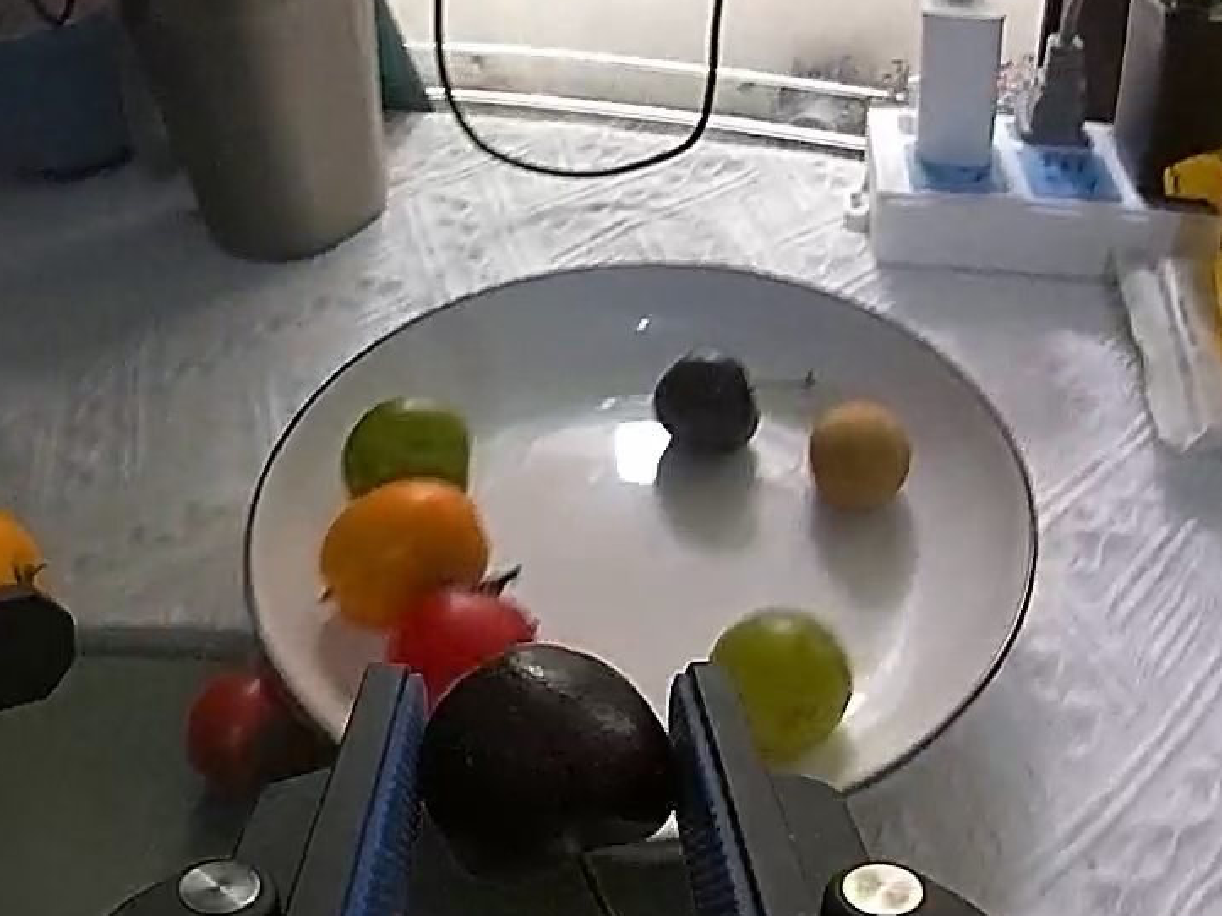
### To push the steel tumbler aside, should the gripper travel along the left or right part of the frame?
Left

### To widen the gap between the green fruit at (783, 681) and the red tomato at (240, 727), which way in the picture should the green fruit at (783, 681) be slid, right or left?
Right

### To slide the green fruit at (783, 681) toward the steel tumbler, which way should I push it, left or right, from the camera's view?
Left

### Suppose the red tomato at (240, 727) is to be moved into the dark plum's column of the photo. Is the needed shift toward the right?
Yes

### Which of the dark plum or the brown fruit at (856, 455) would a right-to-left scan of the image pass over first?
The brown fruit

### Should the operator aim the camera further right or left to push the plate at (964, 411) out of the frame sooner?
Left

